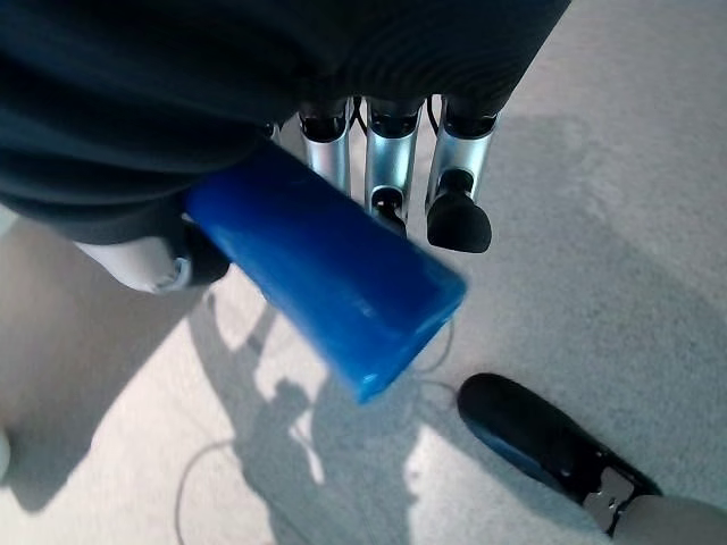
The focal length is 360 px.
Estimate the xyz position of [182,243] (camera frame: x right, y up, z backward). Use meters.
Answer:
(-0.046, 0.013, -0.102)

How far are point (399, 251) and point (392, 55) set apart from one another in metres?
0.038

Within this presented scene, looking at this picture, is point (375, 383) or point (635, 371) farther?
point (635, 371)

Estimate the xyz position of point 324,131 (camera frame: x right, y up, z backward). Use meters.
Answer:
(-0.008, 0.055, -0.124)

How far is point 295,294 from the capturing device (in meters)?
0.083

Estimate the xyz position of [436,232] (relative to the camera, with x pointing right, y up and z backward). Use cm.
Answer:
(3.2, 2.0, -12.5)

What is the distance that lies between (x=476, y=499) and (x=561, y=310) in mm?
220

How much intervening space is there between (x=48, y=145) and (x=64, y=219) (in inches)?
0.82

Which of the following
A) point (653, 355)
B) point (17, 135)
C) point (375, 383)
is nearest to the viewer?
point (17, 135)

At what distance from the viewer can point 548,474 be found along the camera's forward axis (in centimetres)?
33.1

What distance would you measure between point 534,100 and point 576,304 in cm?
25.5

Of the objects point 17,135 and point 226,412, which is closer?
point 17,135

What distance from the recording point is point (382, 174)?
0.451ft

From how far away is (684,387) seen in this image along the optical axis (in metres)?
0.354

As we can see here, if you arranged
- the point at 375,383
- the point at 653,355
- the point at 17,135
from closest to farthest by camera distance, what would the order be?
the point at 17,135 < the point at 375,383 < the point at 653,355

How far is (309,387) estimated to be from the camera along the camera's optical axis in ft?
1.349

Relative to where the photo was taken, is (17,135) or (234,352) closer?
(17,135)

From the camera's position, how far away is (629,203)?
39.6 centimetres

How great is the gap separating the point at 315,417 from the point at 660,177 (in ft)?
1.536

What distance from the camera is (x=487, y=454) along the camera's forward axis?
385 mm

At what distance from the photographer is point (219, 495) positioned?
40.0cm

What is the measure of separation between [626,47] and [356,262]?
57.2 cm

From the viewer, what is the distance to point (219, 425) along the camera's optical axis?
0.413 m
